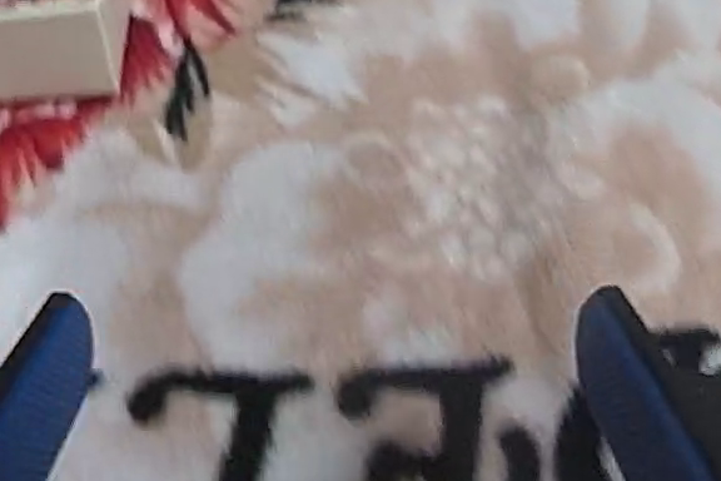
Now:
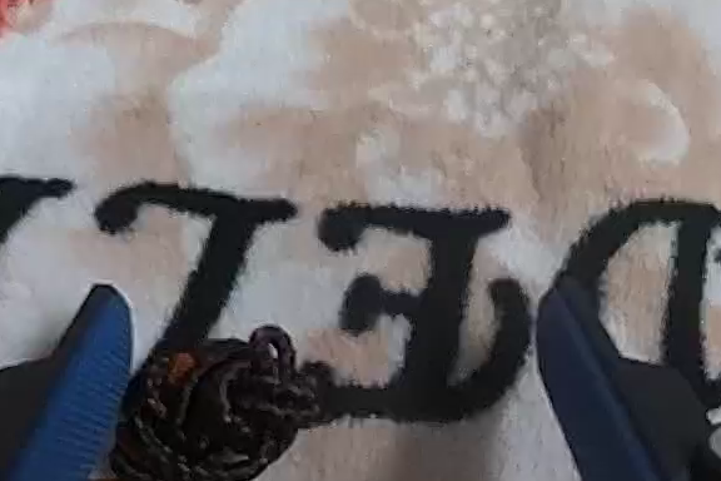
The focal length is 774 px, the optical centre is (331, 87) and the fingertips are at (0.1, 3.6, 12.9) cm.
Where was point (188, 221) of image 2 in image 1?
[214, 403]
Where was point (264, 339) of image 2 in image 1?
out of view
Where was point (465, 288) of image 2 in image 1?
[476, 442]
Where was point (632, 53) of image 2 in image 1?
[620, 174]
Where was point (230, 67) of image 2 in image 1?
[235, 237]
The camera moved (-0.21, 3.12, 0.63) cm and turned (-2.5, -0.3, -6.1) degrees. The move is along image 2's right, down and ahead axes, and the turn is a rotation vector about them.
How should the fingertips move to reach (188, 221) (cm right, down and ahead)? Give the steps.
Match in image 1: (214, 403)
Lens distortion: too large to triangulate
Depth by eye: about 15.1 cm
Right of the camera = (x - centre x) * depth / focal length = (188 - 331) * 15.1 / 774 = -2.8 cm
Down from the camera = (y - centre y) * depth / focal length = (221 - 87) * 15.1 / 774 = 2.6 cm
Offset = (right, down, depth) - fingertips = (-2.8, 2.6, 15.1) - (0.1, 3.6, 12.9) = (-2.9, -1.0, 2.2) cm
Would closing now pinch that exact spot? no
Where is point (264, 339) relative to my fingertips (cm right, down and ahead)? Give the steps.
Match in image 1: out of view, so can't triangulate
Depth by eye: about 11.6 cm
Right of the camera = (x - centre x) * depth / focal length = (264 - 331) * 11.6 / 774 = -1.0 cm
Down from the camera = (y - centre y) * depth / focal length = (339 - 87) * 11.6 / 774 = 3.8 cm
Offset = (right, down, depth) - fingertips = (-1.0, 3.8, 11.6) - (0.1, 3.6, 12.9) = (-1.1, 0.2, -1.3) cm
Would closing now pinch that exact spot? yes
